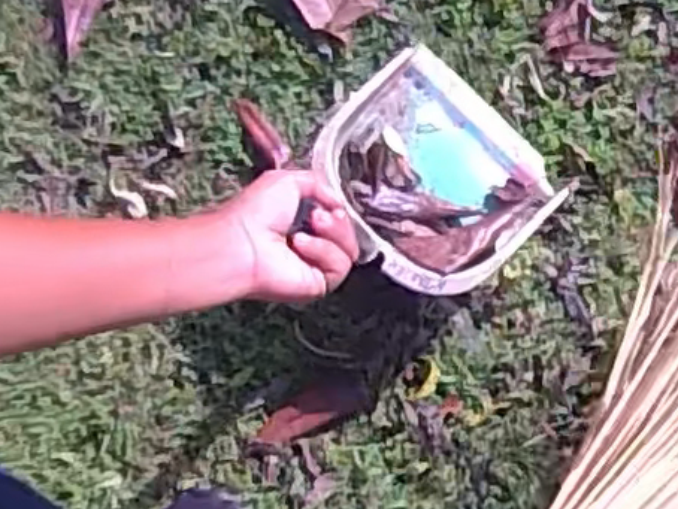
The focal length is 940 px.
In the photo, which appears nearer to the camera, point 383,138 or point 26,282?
point 26,282

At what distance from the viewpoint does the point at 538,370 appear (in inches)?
47.66

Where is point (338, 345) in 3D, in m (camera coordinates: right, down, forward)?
(0.001, 0.118, 1.244)

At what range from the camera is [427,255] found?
1088 millimetres

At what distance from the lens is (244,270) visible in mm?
537

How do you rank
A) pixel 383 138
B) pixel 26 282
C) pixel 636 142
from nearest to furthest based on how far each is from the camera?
pixel 26 282 → pixel 383 138 → pixel 636 142

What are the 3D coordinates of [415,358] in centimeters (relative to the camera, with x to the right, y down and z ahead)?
(10.1, 13.5, 122.5)

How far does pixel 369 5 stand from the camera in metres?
1.329

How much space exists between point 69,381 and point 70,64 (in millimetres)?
442

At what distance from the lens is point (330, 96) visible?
1332 mm

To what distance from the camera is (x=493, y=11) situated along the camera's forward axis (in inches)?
52.56

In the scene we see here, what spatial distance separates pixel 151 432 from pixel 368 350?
0.293 meters

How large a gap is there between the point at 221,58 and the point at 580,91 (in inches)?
20.40

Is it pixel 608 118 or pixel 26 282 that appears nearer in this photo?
pixel 26 282

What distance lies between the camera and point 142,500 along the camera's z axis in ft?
4.068

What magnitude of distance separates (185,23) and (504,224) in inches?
22.66

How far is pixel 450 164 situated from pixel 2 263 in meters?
0.761

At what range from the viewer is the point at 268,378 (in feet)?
4.082

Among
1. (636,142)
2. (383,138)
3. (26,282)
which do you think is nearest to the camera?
(26,282)

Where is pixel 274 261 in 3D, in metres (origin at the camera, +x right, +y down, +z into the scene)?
(-0.037, 0.004, 0.551)

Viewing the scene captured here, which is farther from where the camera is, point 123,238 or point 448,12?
point 448,12

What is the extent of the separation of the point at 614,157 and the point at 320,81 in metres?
0.432

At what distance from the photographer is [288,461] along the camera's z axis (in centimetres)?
121.1
